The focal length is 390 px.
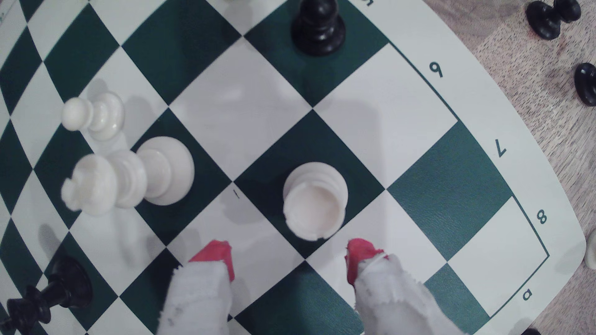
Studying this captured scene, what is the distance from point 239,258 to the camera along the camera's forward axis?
0.419ft

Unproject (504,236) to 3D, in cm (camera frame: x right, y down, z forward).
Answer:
(7.2, 2.3, 12.5)

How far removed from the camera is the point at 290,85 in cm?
12.3

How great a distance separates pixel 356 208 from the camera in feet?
0.412

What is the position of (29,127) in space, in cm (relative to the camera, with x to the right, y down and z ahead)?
(-13.2, -2.2, 12.6)

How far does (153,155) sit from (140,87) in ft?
0.109

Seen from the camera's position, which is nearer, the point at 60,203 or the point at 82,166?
the point at 82,166

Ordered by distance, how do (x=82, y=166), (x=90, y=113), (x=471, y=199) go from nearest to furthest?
(x=82, y=166) → (x=90, y=113) → (x=471, y=199)

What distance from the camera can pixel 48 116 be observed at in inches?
4.95

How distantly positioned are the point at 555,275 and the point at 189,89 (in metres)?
0.164

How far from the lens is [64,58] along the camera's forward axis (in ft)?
0.406

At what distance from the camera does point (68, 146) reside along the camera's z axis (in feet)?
0.415

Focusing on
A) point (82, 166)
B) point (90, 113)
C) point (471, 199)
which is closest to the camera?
point (82, 166)

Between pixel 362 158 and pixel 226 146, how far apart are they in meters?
0.045

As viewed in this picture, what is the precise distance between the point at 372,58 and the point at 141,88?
83mm

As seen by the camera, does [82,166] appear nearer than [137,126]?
Yes

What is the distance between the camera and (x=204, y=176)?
0.413 feet

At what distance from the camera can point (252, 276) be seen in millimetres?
128

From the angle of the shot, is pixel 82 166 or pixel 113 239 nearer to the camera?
pixel 82 166

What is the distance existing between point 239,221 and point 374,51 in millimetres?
73

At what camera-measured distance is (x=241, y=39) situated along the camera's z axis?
0.123 meters

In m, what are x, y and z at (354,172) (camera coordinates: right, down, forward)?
(0.013, -0.001, 0.125)

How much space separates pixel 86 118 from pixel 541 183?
0.165m
